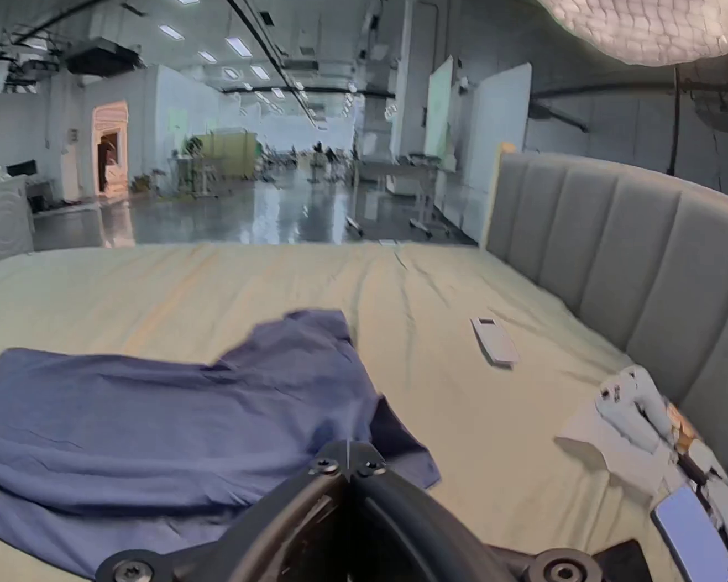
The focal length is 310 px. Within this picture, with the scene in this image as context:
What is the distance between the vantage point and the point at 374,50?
576.6 centimetres

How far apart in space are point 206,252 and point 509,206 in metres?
0.897

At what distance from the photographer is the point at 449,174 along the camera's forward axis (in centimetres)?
392.1

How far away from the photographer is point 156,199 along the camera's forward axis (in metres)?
4.846

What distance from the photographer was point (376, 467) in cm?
8.5

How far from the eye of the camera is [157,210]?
4044 millimetres

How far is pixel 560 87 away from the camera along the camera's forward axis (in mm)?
5996

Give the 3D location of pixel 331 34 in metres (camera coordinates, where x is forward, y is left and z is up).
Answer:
(5.882, 0.695, 6.143)

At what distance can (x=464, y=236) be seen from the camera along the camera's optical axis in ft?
11.125

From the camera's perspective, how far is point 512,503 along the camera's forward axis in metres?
0.234

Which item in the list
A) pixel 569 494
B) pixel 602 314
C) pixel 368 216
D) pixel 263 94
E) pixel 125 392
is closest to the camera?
pixel 569 494

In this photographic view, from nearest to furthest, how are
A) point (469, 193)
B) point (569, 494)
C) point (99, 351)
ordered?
point (569, 494), point (99, 351), point (469, 193)

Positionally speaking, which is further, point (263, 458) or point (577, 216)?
point (577, 216)

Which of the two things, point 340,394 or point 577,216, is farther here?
point 577,216

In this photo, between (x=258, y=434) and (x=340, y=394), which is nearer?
(x=258, y=434)

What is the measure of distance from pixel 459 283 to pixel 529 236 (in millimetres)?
264

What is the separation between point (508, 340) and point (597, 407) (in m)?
0.186

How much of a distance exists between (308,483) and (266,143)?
24.309ft

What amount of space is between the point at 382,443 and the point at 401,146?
5918 millimetres

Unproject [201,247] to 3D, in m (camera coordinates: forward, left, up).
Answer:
(0.853, 0.483, 0.134)

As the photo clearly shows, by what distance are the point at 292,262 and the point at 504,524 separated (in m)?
0.695

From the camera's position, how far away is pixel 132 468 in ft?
0.710

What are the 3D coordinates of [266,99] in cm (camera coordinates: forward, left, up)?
(616.1, 218.2, 442.6)
